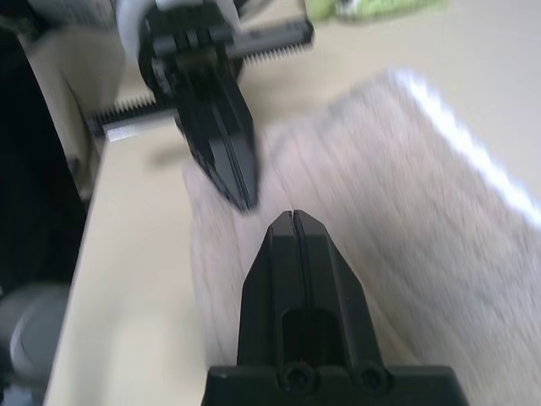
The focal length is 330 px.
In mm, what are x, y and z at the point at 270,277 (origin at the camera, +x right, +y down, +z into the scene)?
(1, 20, 88)

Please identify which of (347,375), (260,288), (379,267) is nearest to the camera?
(347,375)

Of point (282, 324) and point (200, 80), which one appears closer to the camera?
point (282, 324)

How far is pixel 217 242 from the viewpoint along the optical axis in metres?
0.180

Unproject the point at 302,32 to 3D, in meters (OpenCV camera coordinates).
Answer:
(0.020, -0.094, 0.181)

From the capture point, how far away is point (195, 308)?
0.163 meters

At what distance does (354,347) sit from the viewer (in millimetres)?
69

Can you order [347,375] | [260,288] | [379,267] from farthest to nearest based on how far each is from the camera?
1. [379,267]
2. [260,288]
3. [347,375]

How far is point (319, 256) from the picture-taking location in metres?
0.092

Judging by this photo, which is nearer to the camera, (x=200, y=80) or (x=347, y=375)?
(x=347, y=375)

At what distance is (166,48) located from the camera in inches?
6.69

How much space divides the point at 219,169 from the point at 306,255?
93 mm

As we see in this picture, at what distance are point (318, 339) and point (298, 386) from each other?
0.070 ft

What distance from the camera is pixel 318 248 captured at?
9.6 cm

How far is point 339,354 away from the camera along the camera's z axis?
69mm

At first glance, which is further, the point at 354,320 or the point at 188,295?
the point at 188,295

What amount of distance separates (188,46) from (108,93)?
1084 mm

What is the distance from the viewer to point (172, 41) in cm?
17.1

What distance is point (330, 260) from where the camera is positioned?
9.2cm

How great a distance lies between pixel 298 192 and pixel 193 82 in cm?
8.4

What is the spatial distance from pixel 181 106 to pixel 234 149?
38mm

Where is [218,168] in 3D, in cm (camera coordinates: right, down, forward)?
(-2.5, -1.8, 17.3)

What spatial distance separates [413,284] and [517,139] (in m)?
0.133
